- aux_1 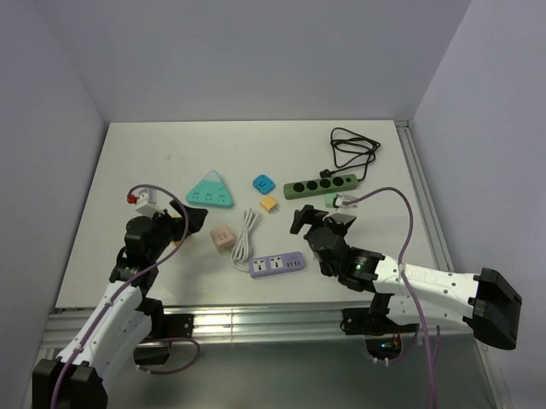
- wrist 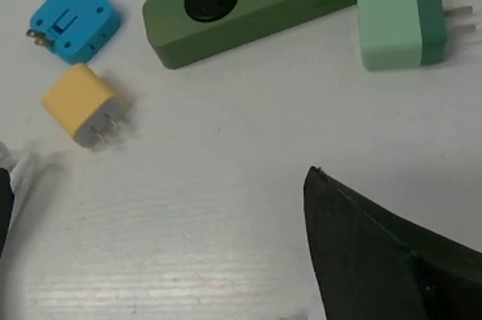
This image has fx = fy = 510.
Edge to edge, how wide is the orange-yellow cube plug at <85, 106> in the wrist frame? 50 mm
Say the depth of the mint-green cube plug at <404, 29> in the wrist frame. 283 mm
